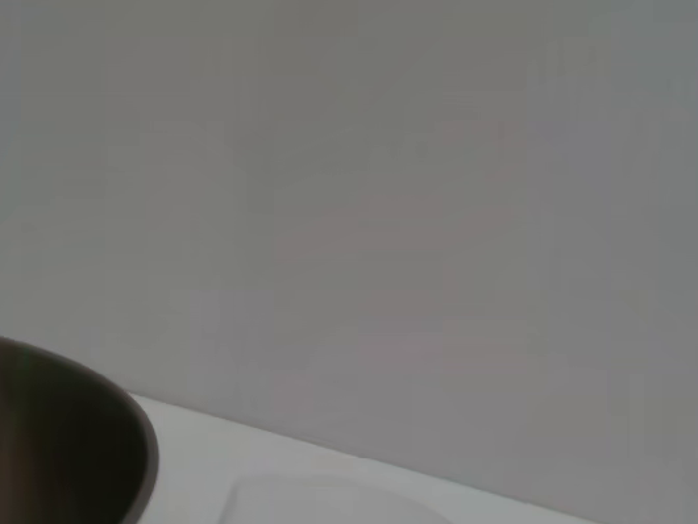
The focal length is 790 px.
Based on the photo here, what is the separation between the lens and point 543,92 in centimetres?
35.3

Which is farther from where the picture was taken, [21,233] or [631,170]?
[21,233]

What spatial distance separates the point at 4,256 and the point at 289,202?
7.83 inches

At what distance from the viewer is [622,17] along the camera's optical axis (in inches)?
13.02

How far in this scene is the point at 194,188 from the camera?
433mm

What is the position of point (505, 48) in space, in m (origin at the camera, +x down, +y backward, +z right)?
(-0.094, -0.353, 0.069)

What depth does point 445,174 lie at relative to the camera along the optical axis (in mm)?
379

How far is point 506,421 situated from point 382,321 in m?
0.080

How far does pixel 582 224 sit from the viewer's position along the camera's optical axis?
36.1cm

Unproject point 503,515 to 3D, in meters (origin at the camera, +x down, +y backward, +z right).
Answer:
(0.126, -0.395, 0.077)

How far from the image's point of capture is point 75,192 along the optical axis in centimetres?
46.3

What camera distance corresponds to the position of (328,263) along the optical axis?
1.359 ft

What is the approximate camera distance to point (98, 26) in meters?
0.428

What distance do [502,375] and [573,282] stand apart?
60 mm

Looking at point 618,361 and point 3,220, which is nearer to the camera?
point 618,361

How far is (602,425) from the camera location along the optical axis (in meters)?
0.380

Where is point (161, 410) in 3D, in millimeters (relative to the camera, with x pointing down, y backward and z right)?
(87, -470, -110)

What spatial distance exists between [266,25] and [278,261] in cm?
11.9

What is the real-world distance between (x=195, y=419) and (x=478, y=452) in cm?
16.5

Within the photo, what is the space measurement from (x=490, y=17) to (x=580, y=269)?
0.120m
